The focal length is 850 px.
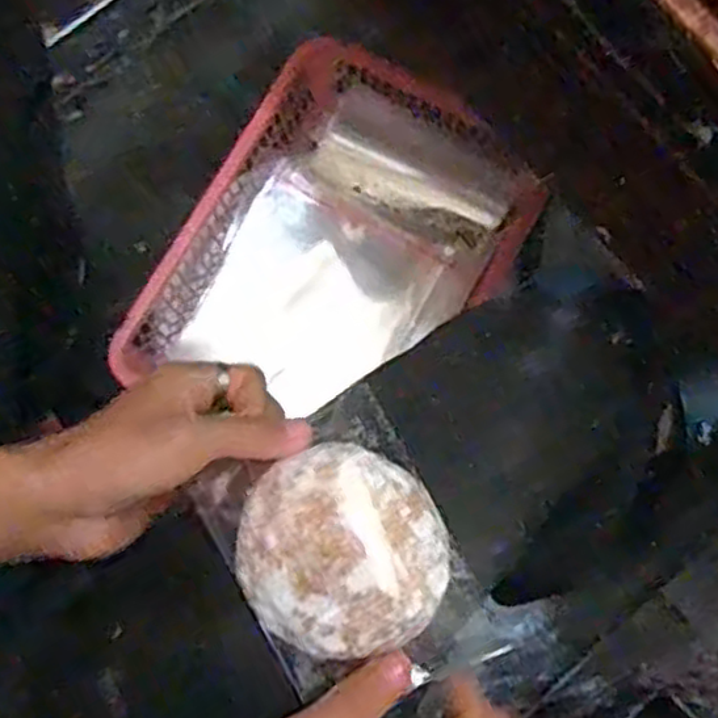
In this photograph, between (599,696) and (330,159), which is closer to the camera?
(330,159)

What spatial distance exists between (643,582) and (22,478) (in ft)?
2.185

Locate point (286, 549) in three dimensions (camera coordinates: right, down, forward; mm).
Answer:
(-30, 80, 357)

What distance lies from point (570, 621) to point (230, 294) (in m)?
0.475

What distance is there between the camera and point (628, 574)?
83.9 cm

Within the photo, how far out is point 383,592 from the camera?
0.350 m

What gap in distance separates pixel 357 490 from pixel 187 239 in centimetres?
26.3

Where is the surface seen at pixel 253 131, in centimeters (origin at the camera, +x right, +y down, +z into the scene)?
(-7.0, -15.2, 57.0)

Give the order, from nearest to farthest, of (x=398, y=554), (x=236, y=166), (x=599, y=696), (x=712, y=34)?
(x=712, y=34) < (x=398, y=554) < (x=236, y=166) < (x=599, y=696)

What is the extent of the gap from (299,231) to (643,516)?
18.37 inches

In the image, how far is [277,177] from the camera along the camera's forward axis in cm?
61.4

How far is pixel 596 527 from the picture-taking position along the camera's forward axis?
84.6cm

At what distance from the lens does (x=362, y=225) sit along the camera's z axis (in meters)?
0.624

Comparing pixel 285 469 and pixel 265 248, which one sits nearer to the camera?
pixel 285 469

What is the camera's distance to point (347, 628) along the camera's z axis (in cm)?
35.0

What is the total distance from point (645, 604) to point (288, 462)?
0.584 m

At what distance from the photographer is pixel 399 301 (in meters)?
0.635

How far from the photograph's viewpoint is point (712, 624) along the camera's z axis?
0.817 meters

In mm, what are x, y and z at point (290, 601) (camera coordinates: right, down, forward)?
(-28, 101, 354)

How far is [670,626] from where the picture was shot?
817mm

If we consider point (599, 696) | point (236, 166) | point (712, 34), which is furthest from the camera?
point (599, 696)

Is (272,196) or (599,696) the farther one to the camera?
(599,696)

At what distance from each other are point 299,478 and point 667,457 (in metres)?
0.576
